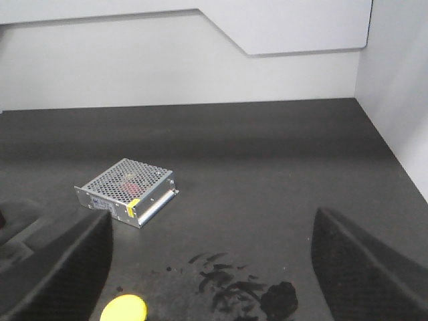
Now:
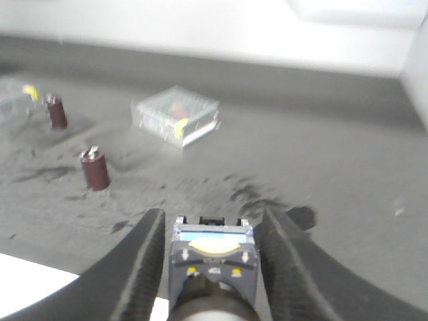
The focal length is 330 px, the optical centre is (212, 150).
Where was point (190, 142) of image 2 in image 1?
[149, 217]
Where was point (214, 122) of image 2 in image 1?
[172, 188]
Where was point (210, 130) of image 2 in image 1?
[169, 197]
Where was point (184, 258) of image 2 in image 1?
moved
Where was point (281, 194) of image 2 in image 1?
[255, 270]
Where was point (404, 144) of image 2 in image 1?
[373, 177]
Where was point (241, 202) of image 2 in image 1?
[212, 291]
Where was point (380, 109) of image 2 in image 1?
[342, 138]
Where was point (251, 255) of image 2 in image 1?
moved
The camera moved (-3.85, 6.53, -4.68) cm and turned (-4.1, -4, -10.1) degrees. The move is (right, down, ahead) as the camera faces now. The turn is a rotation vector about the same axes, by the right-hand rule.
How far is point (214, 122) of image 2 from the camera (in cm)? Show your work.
Match in image 1: (172, 188)
Lens distortion: small
Without the rotation = (172, 188) rotated by (4.1, 4, 10.1) degrees = (191, 159)
Shift in y = 159 - 122 = 37 px
Pixels from centre = 159 - 150 = 9 px
Depth = (focal length * move down - pixels from centre * move ahead) / shift = (330 * 6.53 - 9 * (-4.68)) / 37 = (2154.9 - (-42.12)) / 37 = 2197.02 / 37 = 59.4 cm
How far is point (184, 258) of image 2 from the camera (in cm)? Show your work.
Match in image 1: it moved, so can't triangulate
Depth by eye ~ 9.8 cm
